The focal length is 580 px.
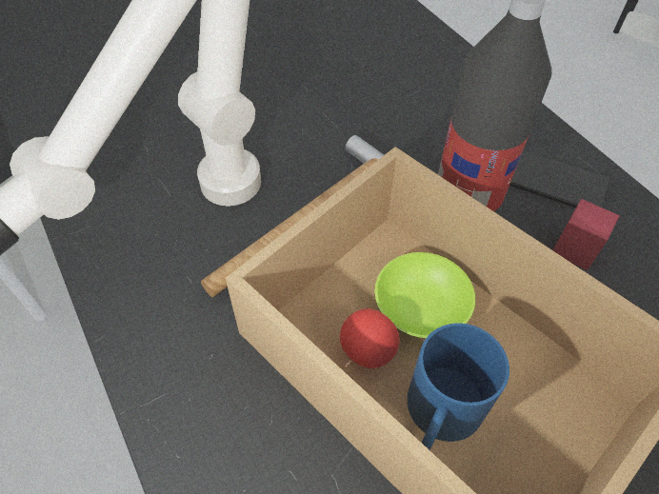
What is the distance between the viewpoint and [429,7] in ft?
7.528

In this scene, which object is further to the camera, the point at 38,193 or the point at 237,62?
the point at 237,62

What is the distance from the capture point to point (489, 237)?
2.124ft

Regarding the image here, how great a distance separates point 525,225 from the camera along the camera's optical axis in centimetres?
77.7

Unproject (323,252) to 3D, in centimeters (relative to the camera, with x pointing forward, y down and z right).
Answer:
(69.0, 0.7, -0.7)

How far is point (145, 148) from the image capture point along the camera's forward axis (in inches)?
33.60

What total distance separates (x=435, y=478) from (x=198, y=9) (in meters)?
0.917

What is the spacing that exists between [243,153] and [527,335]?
0.416 metres

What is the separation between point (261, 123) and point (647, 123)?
1.547m

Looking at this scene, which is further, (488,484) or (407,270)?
(407,270)

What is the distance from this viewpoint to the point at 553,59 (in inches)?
82.92

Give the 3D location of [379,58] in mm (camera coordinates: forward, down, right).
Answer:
(980, -317, 84)

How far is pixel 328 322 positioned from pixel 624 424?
33.1 cm

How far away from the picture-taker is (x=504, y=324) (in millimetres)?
687

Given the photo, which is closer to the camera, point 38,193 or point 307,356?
point 307,356

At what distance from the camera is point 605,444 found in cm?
60.7

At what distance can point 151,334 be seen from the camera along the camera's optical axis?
0.678 m
